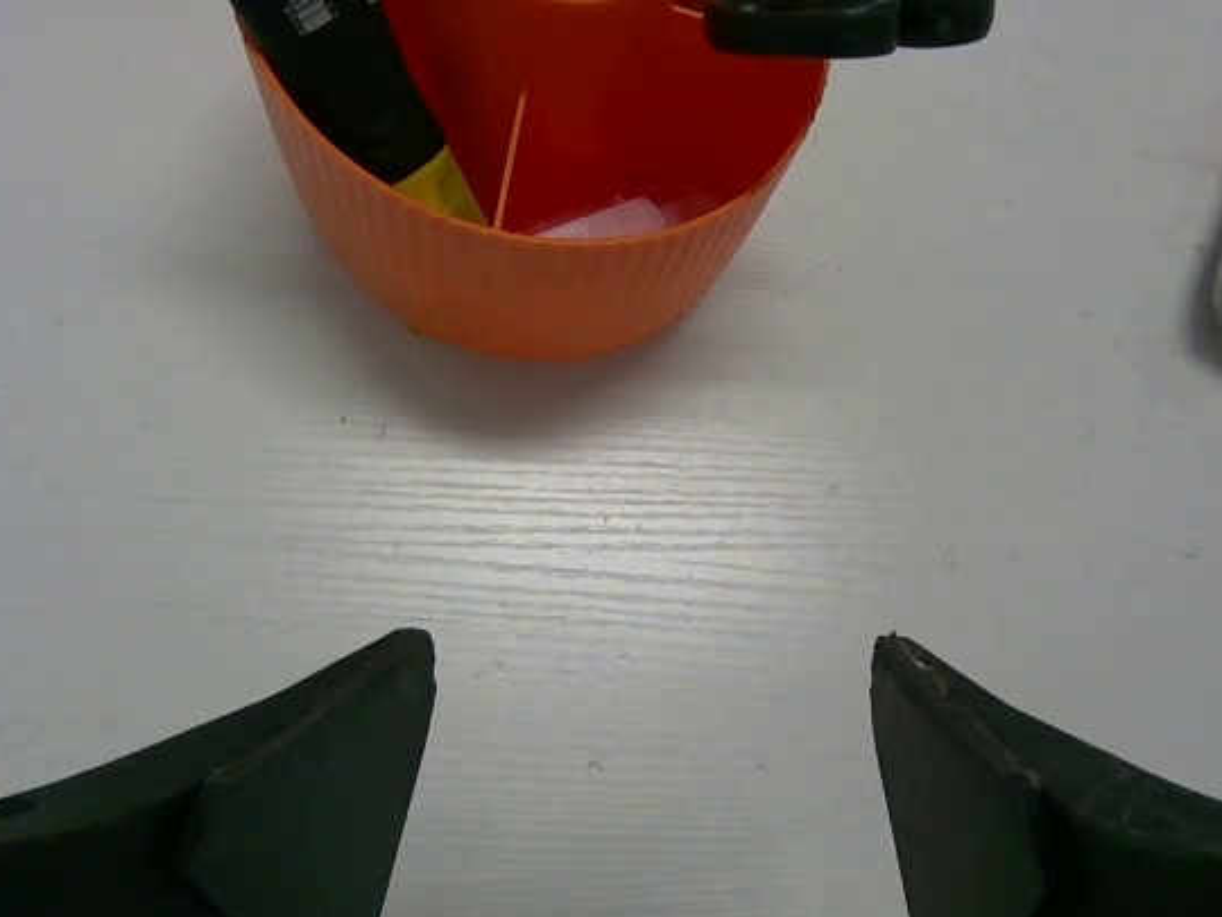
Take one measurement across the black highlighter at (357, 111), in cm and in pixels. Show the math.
Actual size ≈ 2.5 cm
Edge pixels: (324, 135), (409, 75)
Size in pixels = √((409 - 324)² + (135 - 75)²) = 104 px
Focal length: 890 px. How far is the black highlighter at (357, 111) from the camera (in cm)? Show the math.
Distance from the camera = focal length · actual size / size in pixels = 890 · 2.5 / 104 = 21.4 cm
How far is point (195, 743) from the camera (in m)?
0.095
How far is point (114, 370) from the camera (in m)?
0.268
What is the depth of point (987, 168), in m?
0.353
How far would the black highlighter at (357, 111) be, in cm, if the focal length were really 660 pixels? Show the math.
Distance from the camera = focal length · actual size / size in pixels = 660 · 2.5 / 104 = 15.9 cm
